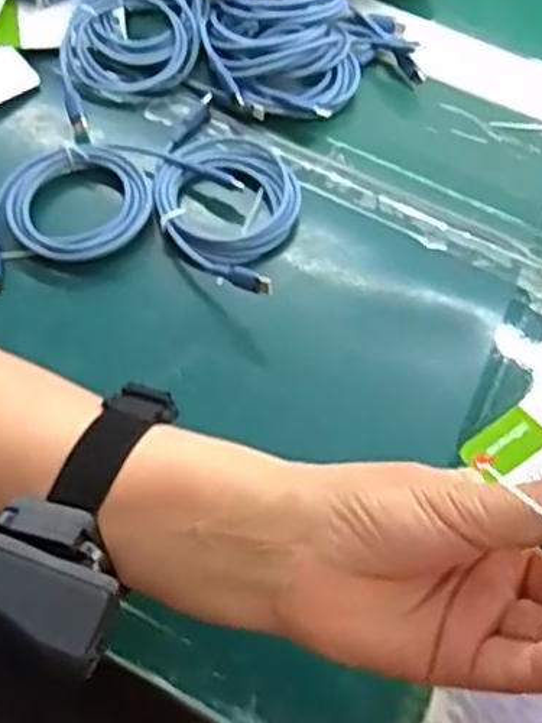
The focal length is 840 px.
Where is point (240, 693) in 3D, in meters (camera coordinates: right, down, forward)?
(-0.013, 0.142, 0.376)

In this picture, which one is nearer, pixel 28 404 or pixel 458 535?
pixel 458 535

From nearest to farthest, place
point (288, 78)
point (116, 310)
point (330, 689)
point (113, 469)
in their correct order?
point (113, 469), point (330, 689), point (116, 310), point (288, 78)

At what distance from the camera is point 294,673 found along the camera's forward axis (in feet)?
1.243

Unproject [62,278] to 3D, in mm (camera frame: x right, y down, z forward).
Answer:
(-117, -48, 471)

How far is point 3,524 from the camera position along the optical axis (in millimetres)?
298

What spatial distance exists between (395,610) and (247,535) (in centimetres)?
5.6

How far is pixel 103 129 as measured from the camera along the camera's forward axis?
1.733 feet

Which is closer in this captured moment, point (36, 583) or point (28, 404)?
point (36, 583)

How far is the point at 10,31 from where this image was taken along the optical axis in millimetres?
528

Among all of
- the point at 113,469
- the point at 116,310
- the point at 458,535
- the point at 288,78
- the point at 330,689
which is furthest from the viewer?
the point at 288,78

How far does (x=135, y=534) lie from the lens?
31.0 cm

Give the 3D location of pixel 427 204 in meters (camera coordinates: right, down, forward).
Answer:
(0.094, -0.095, 0.500)

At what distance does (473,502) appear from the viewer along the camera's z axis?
0.920 feet

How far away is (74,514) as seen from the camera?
0.979 ft

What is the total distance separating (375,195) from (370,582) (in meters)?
0.271

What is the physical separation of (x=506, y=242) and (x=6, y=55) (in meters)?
0.336

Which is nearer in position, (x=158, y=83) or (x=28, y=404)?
(x=28, y=404)

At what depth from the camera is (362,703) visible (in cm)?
37.2

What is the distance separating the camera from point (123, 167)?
19.37 inches

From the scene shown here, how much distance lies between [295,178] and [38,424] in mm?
238

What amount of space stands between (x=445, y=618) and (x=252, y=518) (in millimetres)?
74
